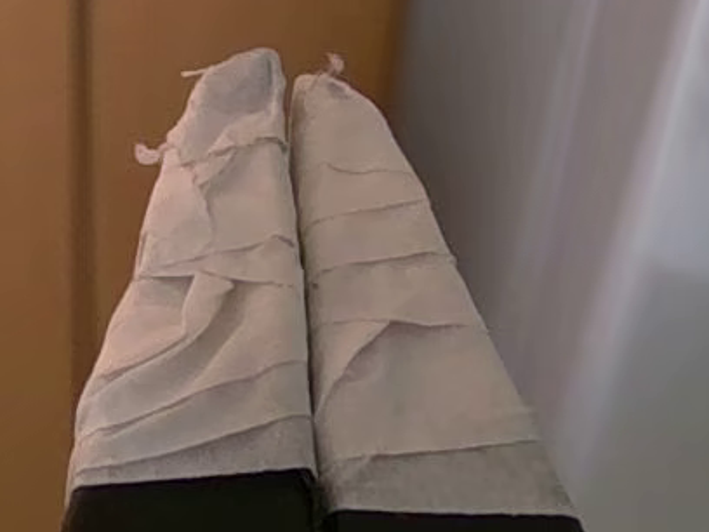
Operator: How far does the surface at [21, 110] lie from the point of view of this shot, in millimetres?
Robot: The camera is 537 millimetres from the surface at [21, 110].
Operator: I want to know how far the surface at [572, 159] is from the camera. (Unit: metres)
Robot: Roughly 0.625 metres from the viewpoint.
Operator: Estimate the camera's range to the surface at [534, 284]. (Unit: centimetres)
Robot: I'd estimate 67.8 centimetres.
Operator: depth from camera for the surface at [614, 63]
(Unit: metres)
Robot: It's roughly 0.593 metres from the lens.
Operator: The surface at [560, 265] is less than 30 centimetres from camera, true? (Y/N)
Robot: N
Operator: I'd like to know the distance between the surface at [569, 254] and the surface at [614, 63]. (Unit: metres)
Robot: Best guess: 0.120 metres.
